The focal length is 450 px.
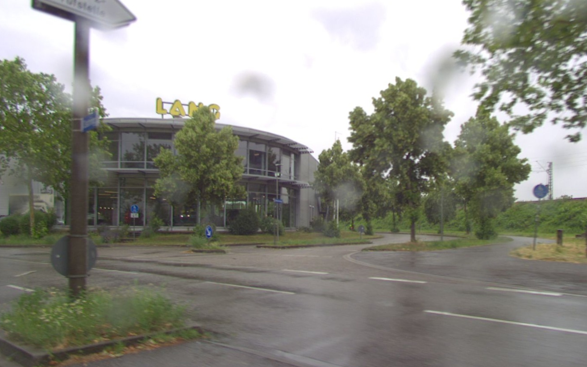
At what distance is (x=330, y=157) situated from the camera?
47.1 meters

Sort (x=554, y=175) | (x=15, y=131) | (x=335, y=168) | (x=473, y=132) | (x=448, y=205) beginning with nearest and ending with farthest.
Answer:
(x=554, y=175) → (x=15, y=131) → (x=473, y=132) → (x=335, y=168) → (x=448, y=205)

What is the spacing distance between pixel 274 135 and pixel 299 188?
775 cm

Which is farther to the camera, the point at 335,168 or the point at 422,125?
the point at 335,168

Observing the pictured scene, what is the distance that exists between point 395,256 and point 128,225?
27.7m

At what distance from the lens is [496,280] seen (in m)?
9.74

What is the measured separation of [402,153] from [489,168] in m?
14.6

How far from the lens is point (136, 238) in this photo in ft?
119

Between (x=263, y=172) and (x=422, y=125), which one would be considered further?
(x=263, y=172)

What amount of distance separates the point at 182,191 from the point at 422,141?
57.2 feet

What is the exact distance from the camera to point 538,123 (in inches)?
549

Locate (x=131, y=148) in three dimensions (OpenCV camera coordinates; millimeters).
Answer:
(-17215, -3603, 49521)

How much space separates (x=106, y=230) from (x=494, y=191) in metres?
30.8

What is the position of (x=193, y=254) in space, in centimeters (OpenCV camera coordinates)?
(-464, 322, 2097)

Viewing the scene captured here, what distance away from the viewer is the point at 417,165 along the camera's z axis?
24146 mm

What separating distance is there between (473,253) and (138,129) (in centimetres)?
3253

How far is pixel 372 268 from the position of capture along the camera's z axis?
12.7 metres

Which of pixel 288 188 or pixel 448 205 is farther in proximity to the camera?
pixel 448 205

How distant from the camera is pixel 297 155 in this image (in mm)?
51826

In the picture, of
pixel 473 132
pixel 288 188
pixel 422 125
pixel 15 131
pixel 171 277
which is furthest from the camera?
pixel 288 188

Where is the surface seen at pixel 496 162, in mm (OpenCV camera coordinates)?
(16463, -1686, 35057)

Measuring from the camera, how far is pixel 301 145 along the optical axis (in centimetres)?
4809

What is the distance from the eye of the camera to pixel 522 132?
46.8 feet
